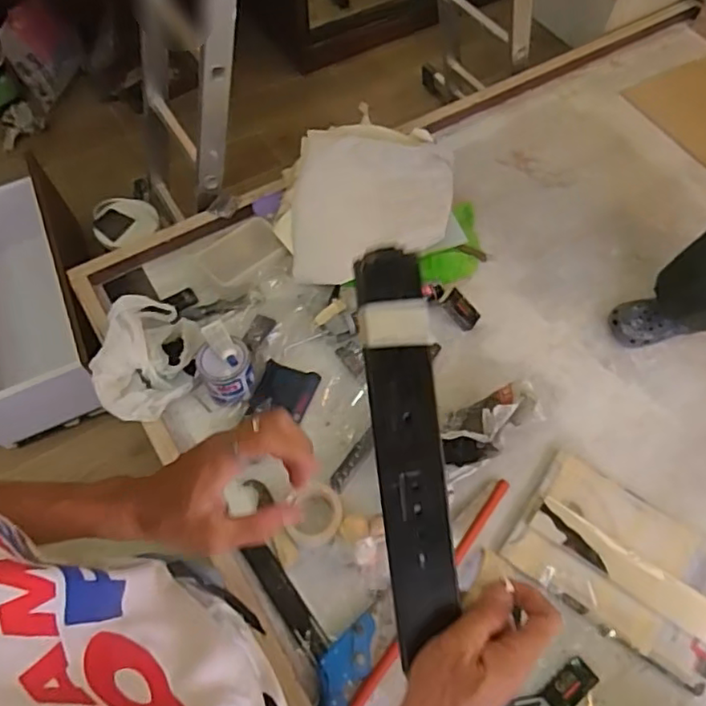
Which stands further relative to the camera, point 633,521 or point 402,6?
point 402,6

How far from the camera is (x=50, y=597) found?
0.947 ft

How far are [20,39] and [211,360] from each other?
160.5 centimetres

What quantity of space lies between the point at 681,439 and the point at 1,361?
5.522ft

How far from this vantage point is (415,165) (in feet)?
4.358

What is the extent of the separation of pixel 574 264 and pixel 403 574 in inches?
46.70

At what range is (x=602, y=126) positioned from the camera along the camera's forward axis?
167.4 centimetres

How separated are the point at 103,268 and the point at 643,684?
51.84 inches

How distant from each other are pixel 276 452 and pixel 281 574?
0.741m

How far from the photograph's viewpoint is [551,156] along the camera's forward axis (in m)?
1.621

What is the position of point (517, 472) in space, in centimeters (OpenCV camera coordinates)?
(30.8, 22.4, 113.9)

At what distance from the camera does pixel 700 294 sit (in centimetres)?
121.1

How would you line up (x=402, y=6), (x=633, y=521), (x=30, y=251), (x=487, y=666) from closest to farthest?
1. (x=487, y=666)
2. (x=633, y=521)
3. (x=30, y=251)
4. (x=402, y=6)

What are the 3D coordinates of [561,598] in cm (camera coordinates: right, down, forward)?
(35.1, 41.3, 101.9)

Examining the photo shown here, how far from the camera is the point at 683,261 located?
123.1cm

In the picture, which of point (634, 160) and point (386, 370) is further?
point (634, 160)

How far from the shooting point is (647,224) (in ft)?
4.908

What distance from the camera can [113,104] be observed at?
2.183m

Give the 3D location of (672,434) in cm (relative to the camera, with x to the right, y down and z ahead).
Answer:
(64.2, 16.3, 121.7)

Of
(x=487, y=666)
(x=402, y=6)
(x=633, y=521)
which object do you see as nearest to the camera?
(x=487, y=666)

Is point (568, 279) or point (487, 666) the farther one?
point (568, 279)

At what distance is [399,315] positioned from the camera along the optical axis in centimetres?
41.2

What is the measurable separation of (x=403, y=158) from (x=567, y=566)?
2.885 ft
